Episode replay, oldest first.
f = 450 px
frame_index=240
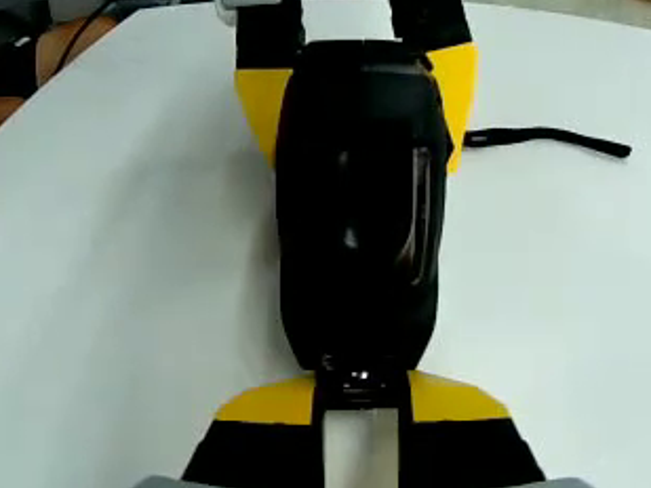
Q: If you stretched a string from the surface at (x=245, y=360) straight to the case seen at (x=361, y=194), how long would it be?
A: 3.2 inches
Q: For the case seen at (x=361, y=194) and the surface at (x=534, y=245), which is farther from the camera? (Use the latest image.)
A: the surface at (x=534, y=245)
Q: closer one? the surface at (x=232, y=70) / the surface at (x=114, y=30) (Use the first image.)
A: the surface at (x=232, y=70)
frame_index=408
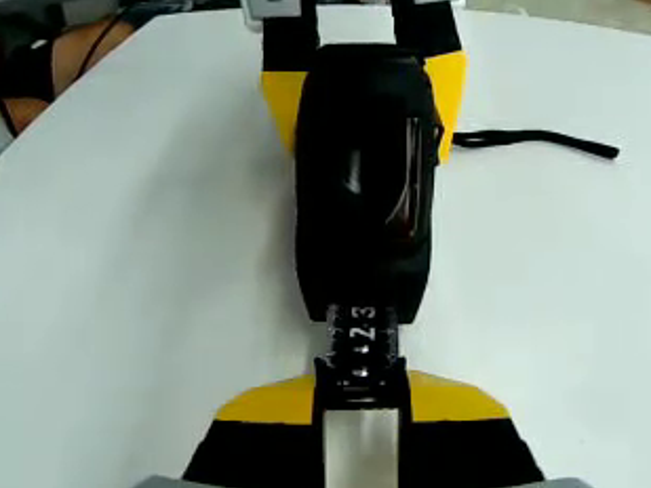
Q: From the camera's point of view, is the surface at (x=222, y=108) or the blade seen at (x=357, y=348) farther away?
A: the surface at (x=222, y=108)
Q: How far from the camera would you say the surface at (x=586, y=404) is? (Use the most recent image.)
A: 5.3 inches
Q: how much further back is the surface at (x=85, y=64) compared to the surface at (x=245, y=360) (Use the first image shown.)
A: 7.3 inches
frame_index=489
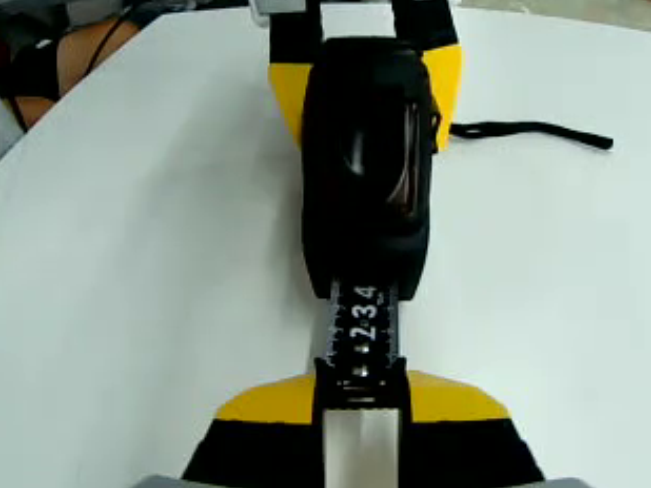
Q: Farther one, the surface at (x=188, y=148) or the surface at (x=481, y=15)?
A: the surface at (x=481, y=15)
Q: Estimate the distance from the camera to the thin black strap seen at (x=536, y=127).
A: 9.9 inches
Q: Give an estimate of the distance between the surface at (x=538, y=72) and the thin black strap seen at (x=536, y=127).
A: 3.9 inches
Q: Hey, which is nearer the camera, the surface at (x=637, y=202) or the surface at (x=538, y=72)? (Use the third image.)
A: the surface at (x=637, y=202)
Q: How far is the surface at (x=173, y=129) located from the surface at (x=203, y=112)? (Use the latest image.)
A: 1.0 inches
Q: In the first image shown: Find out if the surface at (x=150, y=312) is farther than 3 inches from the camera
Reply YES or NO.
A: YES
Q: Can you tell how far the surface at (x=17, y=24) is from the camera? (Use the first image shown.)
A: 50.1 inches
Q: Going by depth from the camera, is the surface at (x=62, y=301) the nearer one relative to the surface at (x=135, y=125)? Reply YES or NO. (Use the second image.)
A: YES
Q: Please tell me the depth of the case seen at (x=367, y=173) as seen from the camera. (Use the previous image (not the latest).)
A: 4.9 inches
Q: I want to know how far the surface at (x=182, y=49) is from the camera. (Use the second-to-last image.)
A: 14.8 inches
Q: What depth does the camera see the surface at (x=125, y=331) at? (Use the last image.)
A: 6.8 inches
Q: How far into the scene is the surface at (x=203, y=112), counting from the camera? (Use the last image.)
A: 11.5 inches
